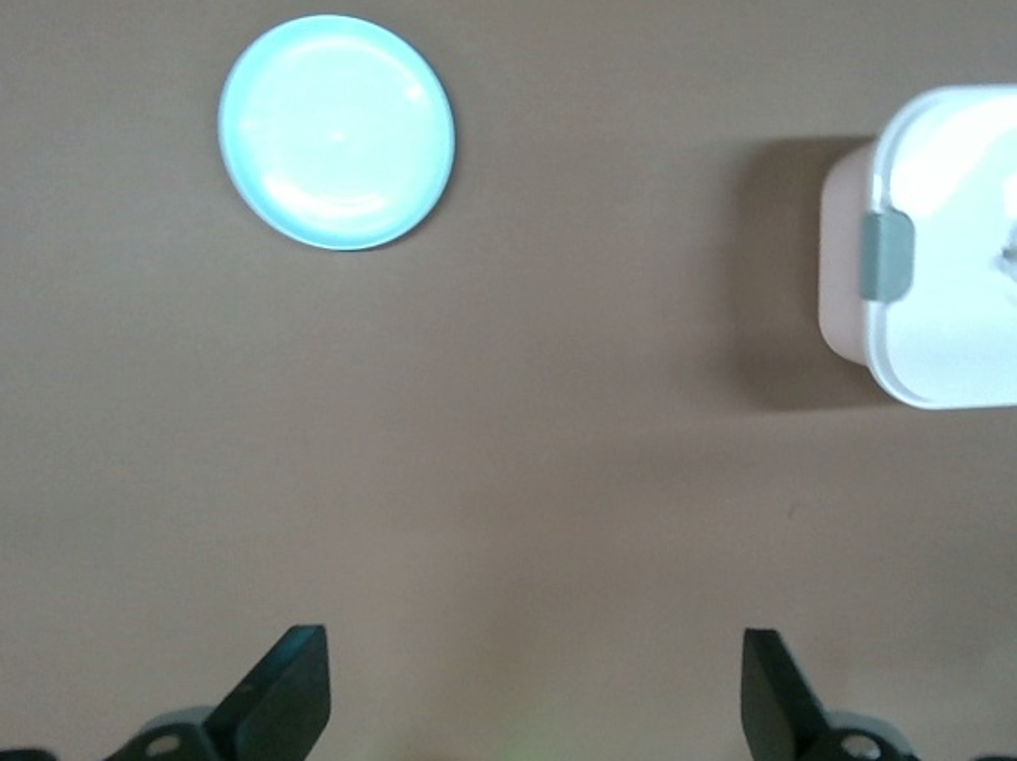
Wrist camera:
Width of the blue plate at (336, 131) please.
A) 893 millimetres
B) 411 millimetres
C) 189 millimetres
C) 189 millimetres
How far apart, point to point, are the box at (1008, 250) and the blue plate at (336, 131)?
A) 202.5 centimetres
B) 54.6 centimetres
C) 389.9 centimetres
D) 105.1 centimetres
B) 54.6 centimetres
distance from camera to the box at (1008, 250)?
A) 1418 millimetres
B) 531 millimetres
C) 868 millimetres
B) 531 millimetres
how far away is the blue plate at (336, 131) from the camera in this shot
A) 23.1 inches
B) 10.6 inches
A) 23.1 inches
